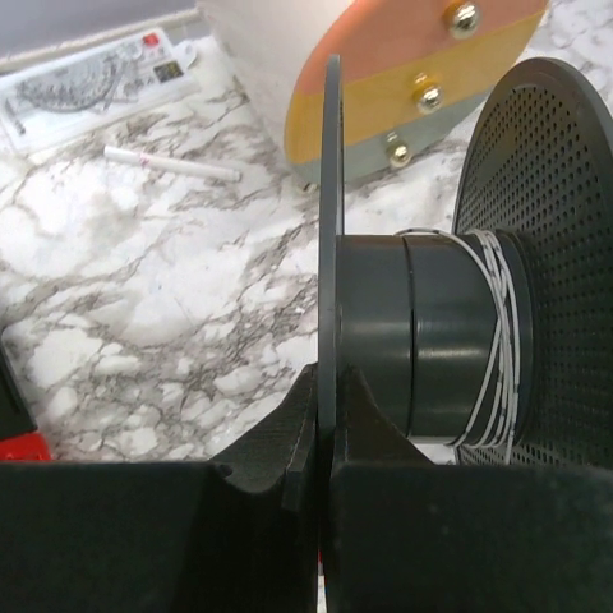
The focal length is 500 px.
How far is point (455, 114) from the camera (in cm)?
46.4
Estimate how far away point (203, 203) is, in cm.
47.2
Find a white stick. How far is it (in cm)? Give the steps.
Location: (124, 156)
Edge pixels: (103, 152), (240, 177)
Span in the image = sqrt((240 - 103)^2 + (177 - 152)^2) = 139 px
Physical span ≈ 12.5 cm
Depth = focal length * physical span / span in the image = 500 * 12.5 / 139 = 45.0 cm
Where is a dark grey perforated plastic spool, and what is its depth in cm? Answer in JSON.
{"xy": [547, 178], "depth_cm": 15.6}
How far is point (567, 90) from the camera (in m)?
0.14
